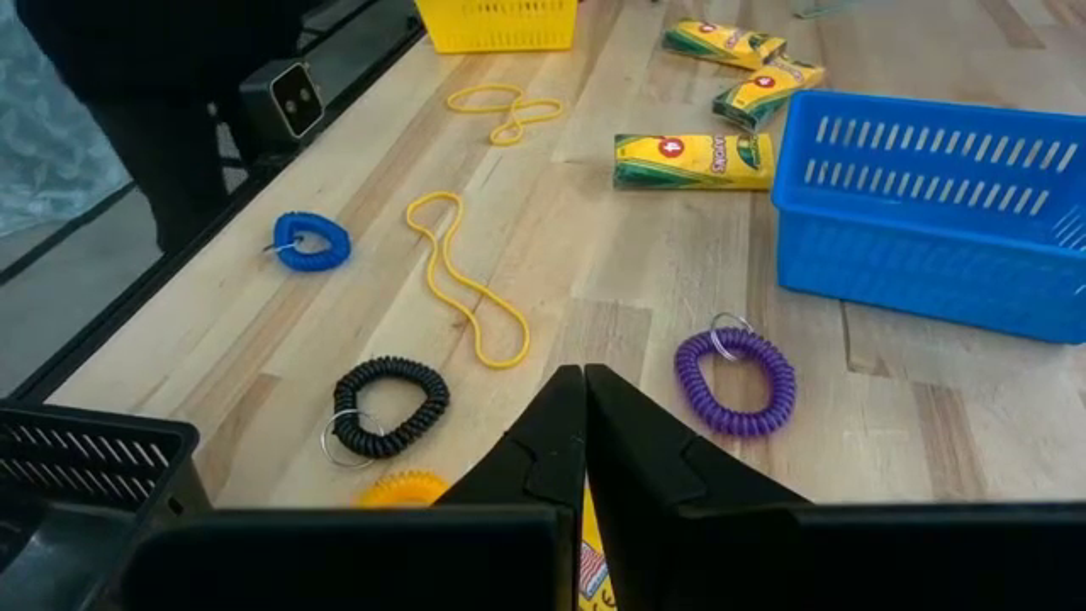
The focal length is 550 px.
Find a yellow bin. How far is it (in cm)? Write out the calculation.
Pixel: (472, 26)
Edge pixels: (426, 26), (574, 26)
Apparent span = 574 − 426 = 148 px
Physical span ≈ 13.4 cm
Distance from the camera = focal length × physical span ÷ apparent span = 550 × 13.4 ÷ 148 = 49.8 cm
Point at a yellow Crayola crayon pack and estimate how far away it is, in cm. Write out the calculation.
Pixel: (662, 162)
Edge pixels: (694, 136), (694, 187)
Apparent span = 187 − 136 = 51 px
Physical span ≈ 3.2 cm
Distance from the camera = focal length × physical span ÷ apparent span = 550 × 3.2 ÷ 51 = 34.5 cm
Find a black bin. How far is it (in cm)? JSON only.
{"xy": [99, 481], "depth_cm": 21.3}
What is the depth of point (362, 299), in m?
0.305
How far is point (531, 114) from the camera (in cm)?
42.8
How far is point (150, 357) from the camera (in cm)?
29.0
